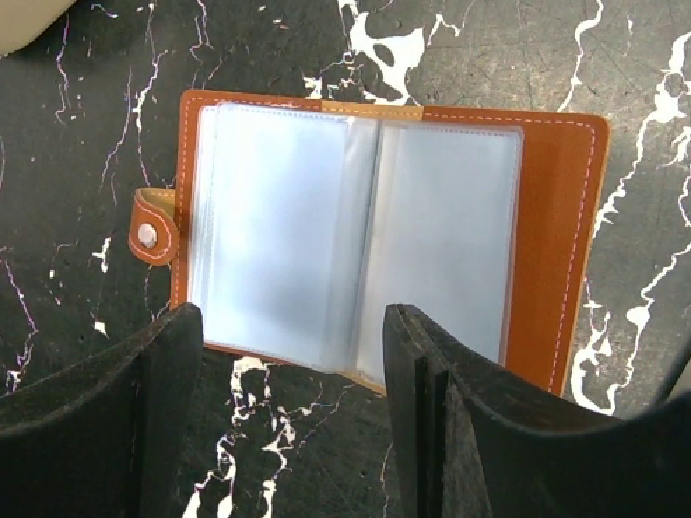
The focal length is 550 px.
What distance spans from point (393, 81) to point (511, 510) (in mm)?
163

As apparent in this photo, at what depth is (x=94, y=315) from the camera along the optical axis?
0.25 m

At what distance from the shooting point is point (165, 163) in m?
0.22

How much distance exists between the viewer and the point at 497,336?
0.537ft

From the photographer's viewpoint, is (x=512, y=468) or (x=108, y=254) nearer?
(x=512, y=468)

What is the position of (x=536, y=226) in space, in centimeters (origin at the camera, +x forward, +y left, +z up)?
(15.9, -5.4, 0.9)

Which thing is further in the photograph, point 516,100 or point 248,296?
point 248,296

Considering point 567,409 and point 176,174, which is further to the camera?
point 176,174

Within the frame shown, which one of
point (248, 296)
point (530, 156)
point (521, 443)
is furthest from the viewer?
point (248, 296)

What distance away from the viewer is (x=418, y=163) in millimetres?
178

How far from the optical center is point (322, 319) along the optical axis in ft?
0.67

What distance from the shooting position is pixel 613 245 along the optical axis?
0.19 meters

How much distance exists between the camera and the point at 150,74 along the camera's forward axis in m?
0.22

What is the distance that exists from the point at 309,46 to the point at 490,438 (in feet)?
0.56

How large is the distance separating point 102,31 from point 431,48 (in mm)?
135

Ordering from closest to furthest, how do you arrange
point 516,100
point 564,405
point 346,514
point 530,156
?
point 564,405
point 530,156
point 516,100
point 346,514

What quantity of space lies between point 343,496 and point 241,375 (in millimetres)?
66

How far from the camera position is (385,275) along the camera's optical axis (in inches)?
7.69

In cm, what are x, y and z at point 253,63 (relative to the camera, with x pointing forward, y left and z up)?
(20.8, 3.5, 7.5)

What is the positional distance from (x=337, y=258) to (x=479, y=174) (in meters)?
0.06

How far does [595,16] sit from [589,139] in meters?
0.06

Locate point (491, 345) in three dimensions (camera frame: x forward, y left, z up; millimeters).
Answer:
(165, -43, -25)

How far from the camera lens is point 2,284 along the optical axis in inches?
10.10
